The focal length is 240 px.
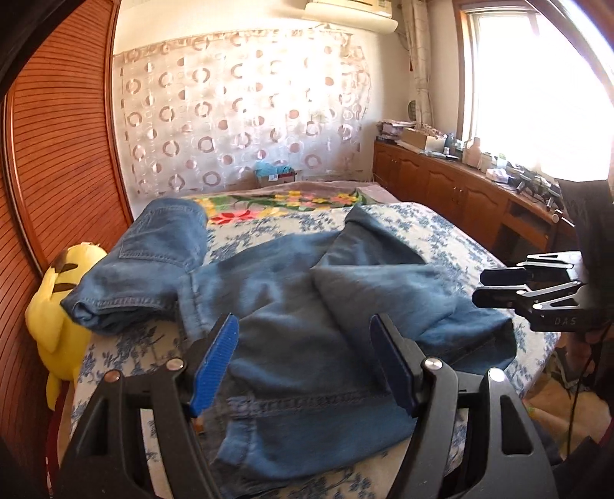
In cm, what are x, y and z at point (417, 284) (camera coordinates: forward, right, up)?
(17.8, 9.2, -2.4)

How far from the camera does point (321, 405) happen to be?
14.6 centimetres

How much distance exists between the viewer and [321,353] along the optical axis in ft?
0.580

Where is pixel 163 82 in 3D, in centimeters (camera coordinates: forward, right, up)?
(128.0, -117.0, 142.3)

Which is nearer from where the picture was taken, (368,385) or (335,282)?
(368,385)

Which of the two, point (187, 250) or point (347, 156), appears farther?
point (347, 156)

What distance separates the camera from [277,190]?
1341 millimetres

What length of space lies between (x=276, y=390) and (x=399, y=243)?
0.208 m

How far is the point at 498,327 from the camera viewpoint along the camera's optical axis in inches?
6.90

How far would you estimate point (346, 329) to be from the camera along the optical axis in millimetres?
182

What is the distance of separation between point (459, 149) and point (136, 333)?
212.6cm

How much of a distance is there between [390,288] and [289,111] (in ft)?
6.679

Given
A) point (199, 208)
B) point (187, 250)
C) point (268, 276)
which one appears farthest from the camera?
point (199, 208)

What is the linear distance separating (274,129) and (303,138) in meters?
0.273

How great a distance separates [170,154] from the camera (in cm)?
165.3

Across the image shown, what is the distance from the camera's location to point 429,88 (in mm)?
1569

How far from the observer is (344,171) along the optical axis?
2165mm

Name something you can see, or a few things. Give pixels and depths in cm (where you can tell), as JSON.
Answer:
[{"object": "yellow plush toy", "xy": [58, 299]}, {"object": "flowered blanket", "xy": [269, 207], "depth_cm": 119.6}, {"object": "wooden cabinet", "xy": [461, 188], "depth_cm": 126.9}, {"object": "slatted wooden wardrobe", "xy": [58, 154]}, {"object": "box", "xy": [276, 178], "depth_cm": 186.8}]
